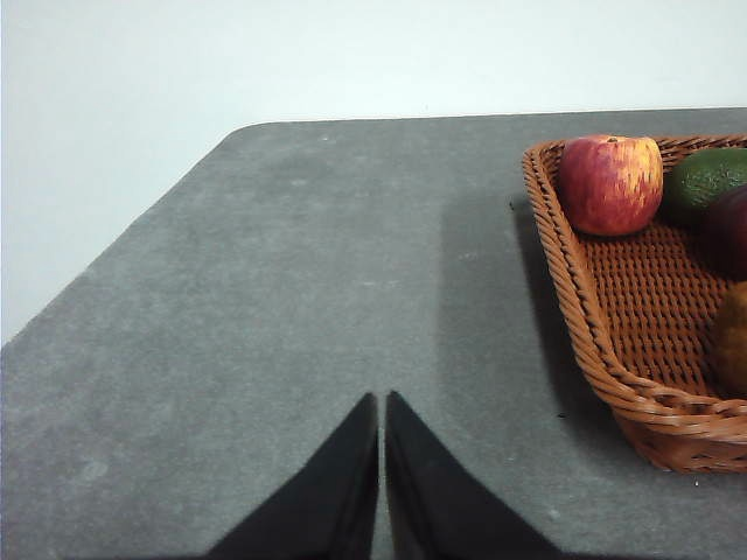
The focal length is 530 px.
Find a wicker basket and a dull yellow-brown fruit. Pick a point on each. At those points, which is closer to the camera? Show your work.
Wicker basket: pixel (639, 296), depth ≈ 32.7 cm
Dull yellow-brown fruit: pixel (730, 327), depth ≈ 24.2 cm
Compare the depths: 24.2 < 32.7
Closer: dull yellow-brown fruit
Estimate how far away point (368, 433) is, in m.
0.101
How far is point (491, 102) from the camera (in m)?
0.691
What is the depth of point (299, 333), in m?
0.332
